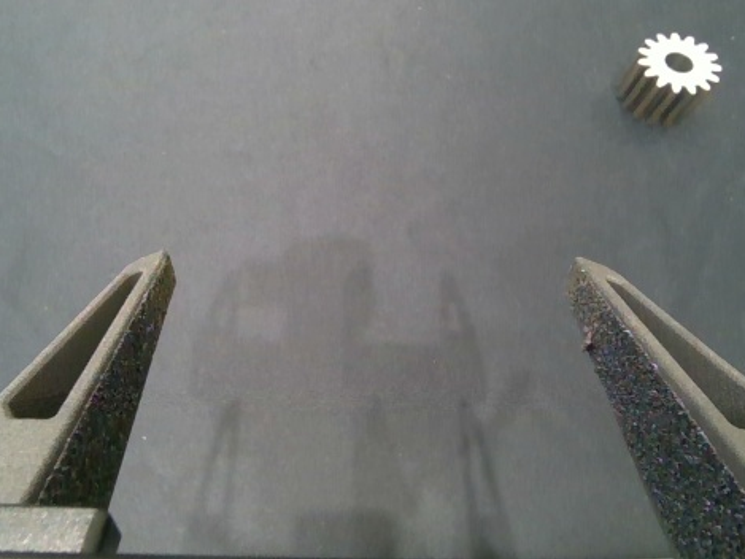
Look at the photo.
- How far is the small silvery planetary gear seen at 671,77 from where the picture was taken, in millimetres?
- 266 mm
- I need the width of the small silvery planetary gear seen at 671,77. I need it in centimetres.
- 4.0 cm
